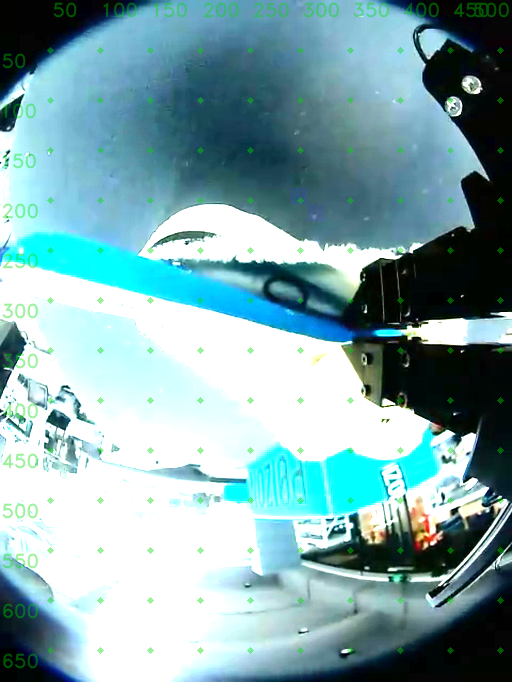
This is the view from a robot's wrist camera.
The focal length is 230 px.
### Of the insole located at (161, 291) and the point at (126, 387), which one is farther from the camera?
The point at (126, 387).

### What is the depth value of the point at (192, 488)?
126.5 centimeters.

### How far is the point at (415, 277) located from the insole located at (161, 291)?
8.0 centimeters.

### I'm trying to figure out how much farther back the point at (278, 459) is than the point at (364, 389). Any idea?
30.5 centimeters.

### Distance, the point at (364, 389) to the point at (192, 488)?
167.7 centimeters.

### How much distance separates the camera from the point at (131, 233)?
11.5 centimeters.

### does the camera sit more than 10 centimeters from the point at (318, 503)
Yes.

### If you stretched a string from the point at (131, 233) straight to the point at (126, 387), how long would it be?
20.1 centimeters.

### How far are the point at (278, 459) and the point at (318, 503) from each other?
15.6 centimeters.

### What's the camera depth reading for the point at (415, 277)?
6.1 centimeters.

